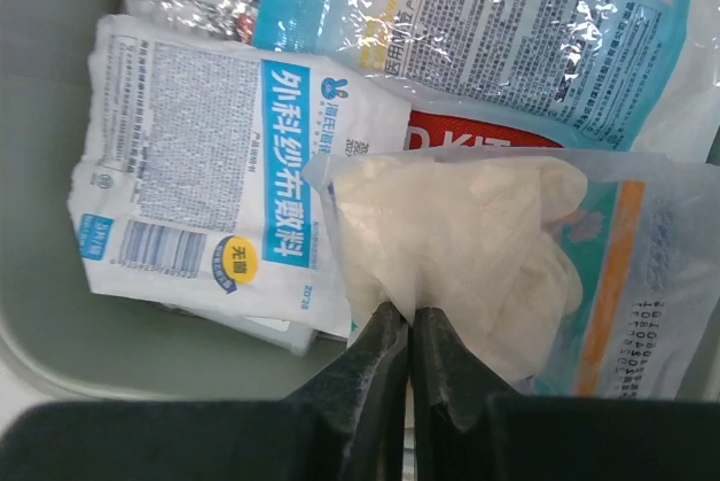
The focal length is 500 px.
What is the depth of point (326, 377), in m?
0.09
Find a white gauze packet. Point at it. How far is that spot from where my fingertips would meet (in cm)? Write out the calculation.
Where the fingertips would meet: pixel (410, 312), depth ~ 14.9 cm
White gauze packet: pixel (195, 208), depth ~ 17.5 cm
Ahead = object depth - fingertip depth = 17.5 - 14.9 = 2.6 cm
Right of the fingertips ~ -7.7 cm
Down from the fingertips ~ -3.4 cm
Total distance = sqrt(ahead**2 + right**2 + down**2) = sqrt(2.6**2 + (-7.7)**2 + (-3.4)**2) = 8.8 cm
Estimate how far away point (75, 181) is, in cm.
16.9
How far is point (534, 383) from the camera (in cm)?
16.6
